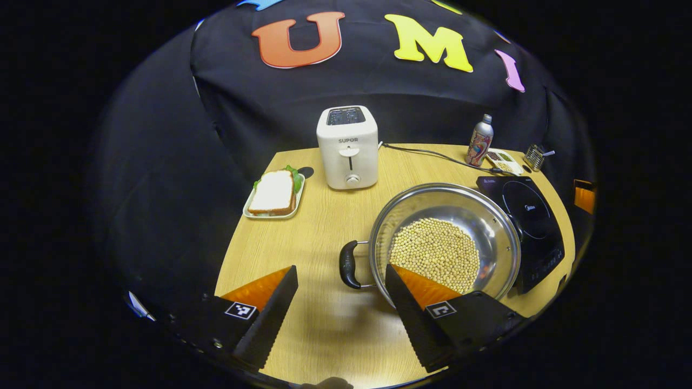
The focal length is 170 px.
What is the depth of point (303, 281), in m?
0.23
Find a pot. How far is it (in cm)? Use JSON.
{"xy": [445, 201], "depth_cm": 25.6}
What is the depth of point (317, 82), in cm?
40.1
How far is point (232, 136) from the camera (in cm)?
49.4
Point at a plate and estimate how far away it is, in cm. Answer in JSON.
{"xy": [248, 215], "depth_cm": 30.9}
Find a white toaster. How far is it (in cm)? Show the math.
Location: (347, 126)
Endpoints: (320, 150), (377, 144)
Size in the image = √((377 − 320)² + (150 − 144)²) = 57 px
Real size ≈ 10.1 cm
Depth = focal length × real size ÷ size in the image = 170 × 10.1 ÷ 57 = 30.1 cm
